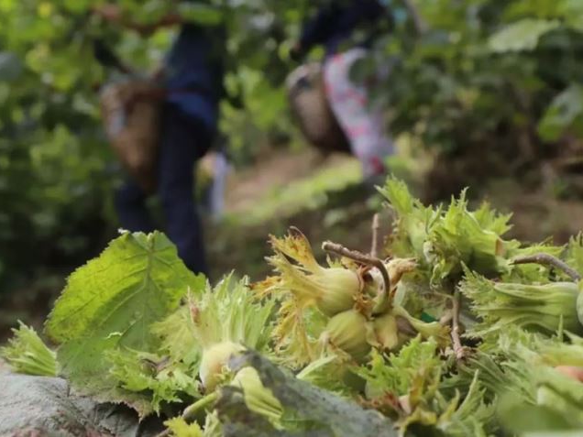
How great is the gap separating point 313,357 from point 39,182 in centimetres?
316

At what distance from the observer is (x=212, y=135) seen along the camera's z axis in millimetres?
2687

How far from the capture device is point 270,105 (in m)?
3.29

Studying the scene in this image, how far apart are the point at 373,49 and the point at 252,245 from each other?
36.7 inches

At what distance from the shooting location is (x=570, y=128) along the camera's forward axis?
2.20 meters

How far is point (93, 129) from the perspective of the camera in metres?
3.15

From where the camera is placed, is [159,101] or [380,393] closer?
[380,393]

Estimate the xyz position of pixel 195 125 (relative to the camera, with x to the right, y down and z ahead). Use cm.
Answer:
(-30, -29, 260)

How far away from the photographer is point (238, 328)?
476 mm

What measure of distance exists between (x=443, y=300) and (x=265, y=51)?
7.96 feet

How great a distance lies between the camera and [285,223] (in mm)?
3335

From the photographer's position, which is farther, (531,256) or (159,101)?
(159,101)

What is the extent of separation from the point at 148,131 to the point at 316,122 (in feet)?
1.94

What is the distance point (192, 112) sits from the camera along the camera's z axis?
8.38 ft

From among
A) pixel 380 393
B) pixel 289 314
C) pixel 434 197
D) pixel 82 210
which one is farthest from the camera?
pixel 82 210

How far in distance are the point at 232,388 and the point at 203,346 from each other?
0.11 m

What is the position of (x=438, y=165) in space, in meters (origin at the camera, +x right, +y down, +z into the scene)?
(0.54, -0.20, 3.08)

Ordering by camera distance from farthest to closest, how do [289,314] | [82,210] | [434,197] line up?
[82,210]
[434,197]
[289,314]

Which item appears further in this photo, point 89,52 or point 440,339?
point 89,52

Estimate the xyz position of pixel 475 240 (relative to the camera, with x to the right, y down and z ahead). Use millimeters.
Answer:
(117, 14, 537)

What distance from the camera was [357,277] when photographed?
0.48 m

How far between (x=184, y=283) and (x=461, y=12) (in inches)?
85.7

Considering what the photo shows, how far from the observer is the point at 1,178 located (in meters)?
3.15
